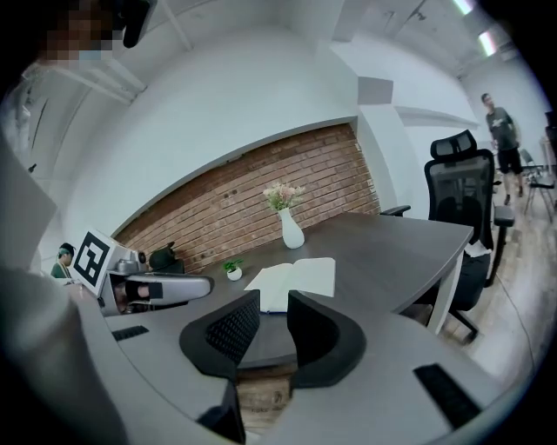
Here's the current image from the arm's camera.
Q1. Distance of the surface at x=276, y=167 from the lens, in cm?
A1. I'd estimate 88.3 cm.

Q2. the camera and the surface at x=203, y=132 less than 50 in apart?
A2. yes

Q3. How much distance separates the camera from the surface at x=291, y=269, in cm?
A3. Looks like 41.5 cm.

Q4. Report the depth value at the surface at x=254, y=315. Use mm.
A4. 91 mm.

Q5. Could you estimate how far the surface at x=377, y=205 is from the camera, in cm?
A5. Somewhere near 91.0 cm.

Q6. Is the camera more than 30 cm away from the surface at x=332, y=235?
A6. yes

